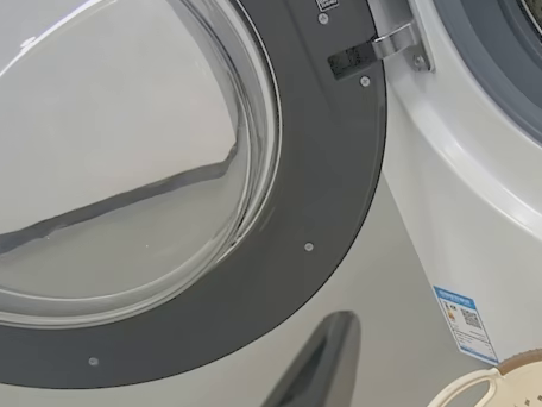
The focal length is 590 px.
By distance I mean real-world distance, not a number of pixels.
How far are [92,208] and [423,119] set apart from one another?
10.13 inches

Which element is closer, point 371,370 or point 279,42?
point 279,42

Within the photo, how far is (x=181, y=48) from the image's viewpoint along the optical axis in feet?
1.360

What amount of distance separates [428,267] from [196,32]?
349 mm

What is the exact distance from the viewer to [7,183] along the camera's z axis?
430 mm

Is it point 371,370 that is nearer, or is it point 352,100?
point 352,100

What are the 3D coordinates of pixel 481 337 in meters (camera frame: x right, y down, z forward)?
(0.233, 0.153, 0.622)

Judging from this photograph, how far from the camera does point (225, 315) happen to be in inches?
20.82

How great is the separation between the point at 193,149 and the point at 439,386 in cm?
41.6

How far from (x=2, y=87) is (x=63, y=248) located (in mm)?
109

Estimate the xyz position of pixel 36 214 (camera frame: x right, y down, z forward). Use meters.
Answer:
(-0.146, 0.008, 0.439)

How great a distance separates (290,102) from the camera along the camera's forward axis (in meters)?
0.457

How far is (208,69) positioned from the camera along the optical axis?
1.394 feet

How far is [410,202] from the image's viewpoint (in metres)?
0.578

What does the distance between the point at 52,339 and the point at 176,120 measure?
0.205m

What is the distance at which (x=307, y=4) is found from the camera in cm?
43.4

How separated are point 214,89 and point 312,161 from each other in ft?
0.305

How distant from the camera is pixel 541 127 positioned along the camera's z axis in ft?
1.304

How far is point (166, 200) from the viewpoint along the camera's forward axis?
45.9 cm

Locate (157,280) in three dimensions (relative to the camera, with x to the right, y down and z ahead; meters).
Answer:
(-0.082, 0.059, 0.484)

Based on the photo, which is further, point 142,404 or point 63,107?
point 142,404
